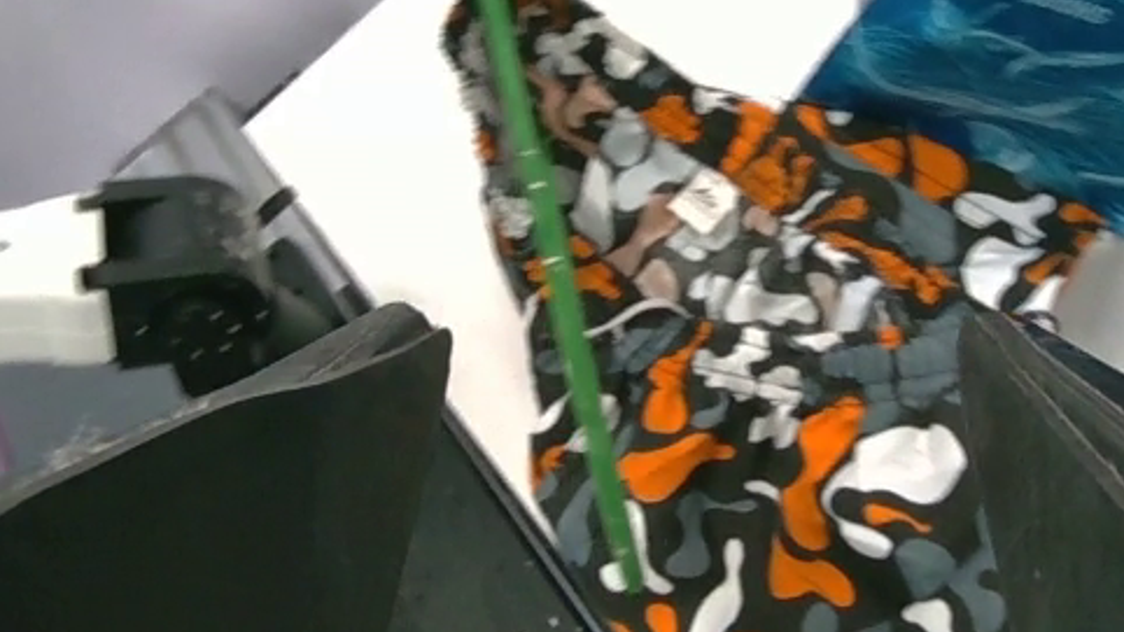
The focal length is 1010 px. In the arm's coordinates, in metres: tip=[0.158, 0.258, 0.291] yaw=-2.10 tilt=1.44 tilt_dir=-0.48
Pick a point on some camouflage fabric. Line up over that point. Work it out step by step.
Camouflage fabric: pixel (794, 239)
Spot straight below the gripper: (929, 585)
Gap right in the image ≈ -0.048 m
Gap up in the image ≈ 0.149 m
Image right, in the arm's axes = (cos(yaw), sin(yaw)) = (cos(-2.10), sin(-2.10)) = (-0.505, -0.863)
Image up, in the arm's axes = (-sin(yaw), cos(yaw)) = (0.863, -0.505)
Move = gap right × image right + gap up × image up = -0.048 × (-0.505, -0.863) + 0.149 × (0.863, -0.505) = (0.153, -0.034) m
Goal = tip + move = (0.158, 0.258) + (0.153, -0.034) = (0.311, 0.224) m
Length of the move = √(0.153² + (-0.034)²) = 0.157 m
Lined up already (within 0.02 m)? 0.157 ≥ 0.02, so no
